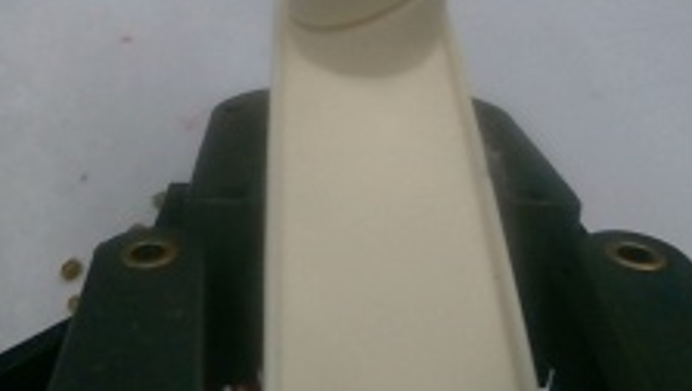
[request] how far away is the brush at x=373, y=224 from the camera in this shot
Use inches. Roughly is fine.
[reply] 3 in
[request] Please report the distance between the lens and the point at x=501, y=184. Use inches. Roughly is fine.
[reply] 3 in
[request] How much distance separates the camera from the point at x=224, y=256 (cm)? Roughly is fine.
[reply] 8 cm
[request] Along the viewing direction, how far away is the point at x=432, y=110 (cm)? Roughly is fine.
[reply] 9 cm
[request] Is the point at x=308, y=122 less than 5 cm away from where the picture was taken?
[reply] No
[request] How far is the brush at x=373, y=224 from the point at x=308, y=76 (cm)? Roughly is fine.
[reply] 3 cm
